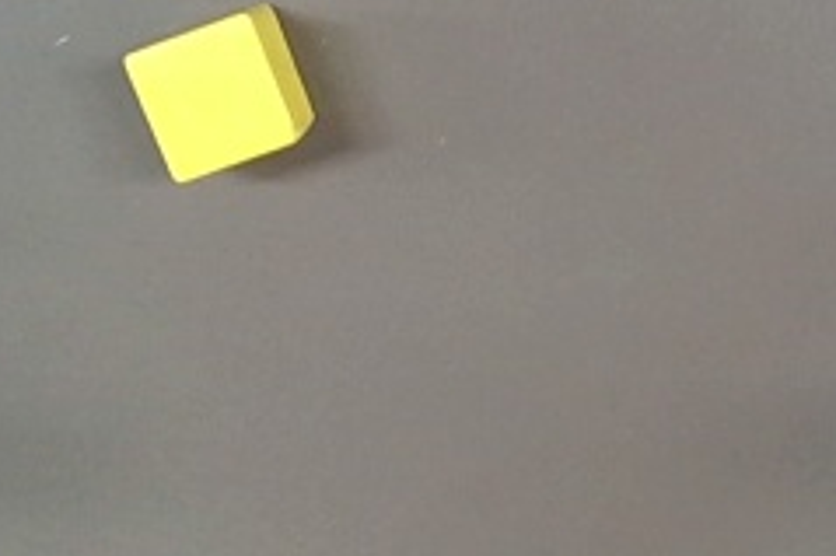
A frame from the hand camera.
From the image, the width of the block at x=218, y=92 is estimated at 57mm.
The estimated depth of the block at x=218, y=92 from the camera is 484mm.
